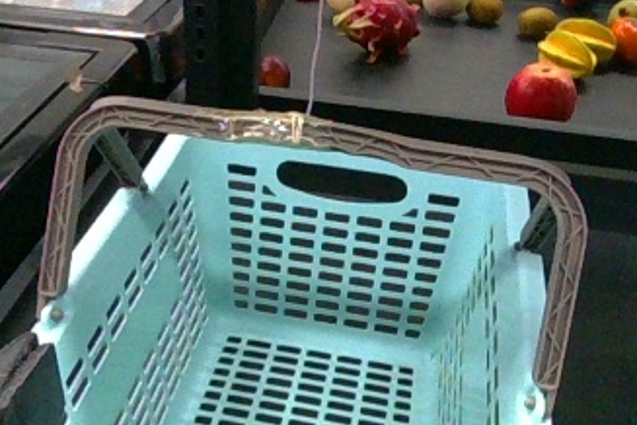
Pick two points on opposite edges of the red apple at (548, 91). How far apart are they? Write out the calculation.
True span ≈ 9.2 cm
Endpoints: (507, 91), (575, 91)
Span in the image = 575 - 507 = 68 px
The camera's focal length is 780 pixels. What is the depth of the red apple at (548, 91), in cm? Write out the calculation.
Distance from the camera = focal length * true span / span in the image = 780 * 9.2 / 68 = 105.5 cm
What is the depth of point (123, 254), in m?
0.525
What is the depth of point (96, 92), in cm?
80.2
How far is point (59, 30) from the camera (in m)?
0.935
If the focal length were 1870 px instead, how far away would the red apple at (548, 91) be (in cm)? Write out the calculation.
Distance from the camera = focal length * true span / span in the image = 1870 * 9.2 / 68 = 253.0 cm
